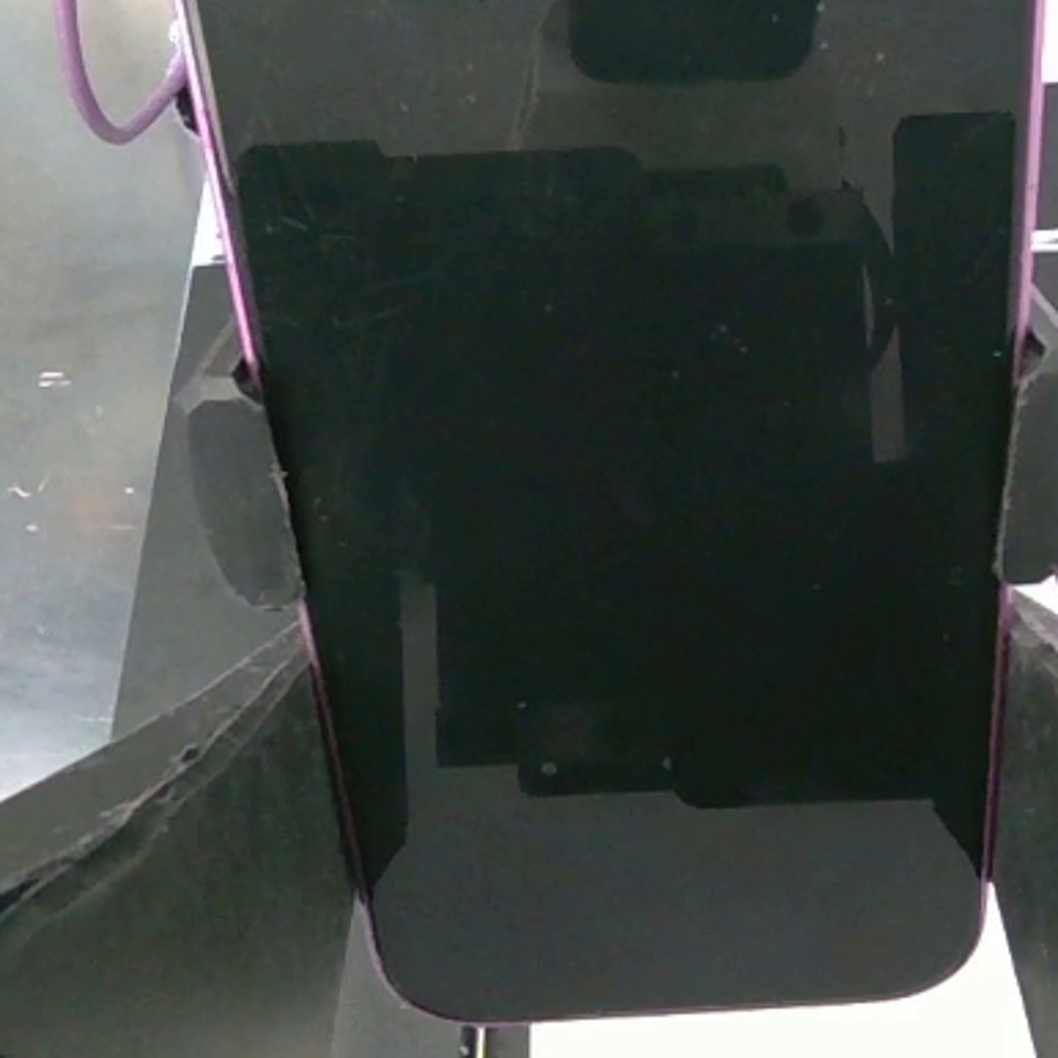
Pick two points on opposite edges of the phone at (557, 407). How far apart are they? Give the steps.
True size ≈ 7.3 cm
Opposite edges: (264, 407), (1010, 407)
Apparent size = 1010 − 264 = 746 px
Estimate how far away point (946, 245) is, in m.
0.11
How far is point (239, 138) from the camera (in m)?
0.11
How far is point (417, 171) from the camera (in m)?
0.11
